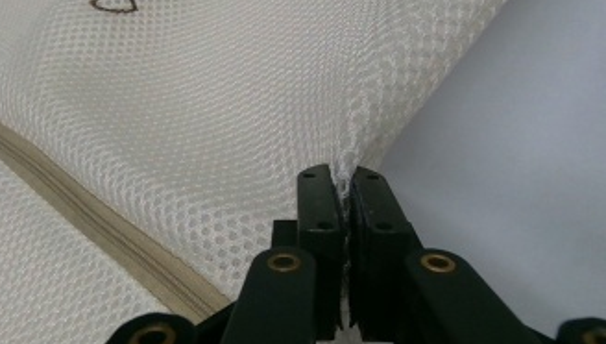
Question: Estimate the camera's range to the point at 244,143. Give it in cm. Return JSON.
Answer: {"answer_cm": 16}

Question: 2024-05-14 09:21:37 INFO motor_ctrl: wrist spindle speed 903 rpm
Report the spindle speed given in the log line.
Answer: 903 rpm

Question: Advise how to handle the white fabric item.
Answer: Grip it gently to avoid snagging.

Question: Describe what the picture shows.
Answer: A black two-fingered gripper is pinching white mesh fabric with a beige zipper, against a plain pale surface.

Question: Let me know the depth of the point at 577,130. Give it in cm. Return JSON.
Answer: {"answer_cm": 14}

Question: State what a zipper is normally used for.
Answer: Opening and closing fabric items.

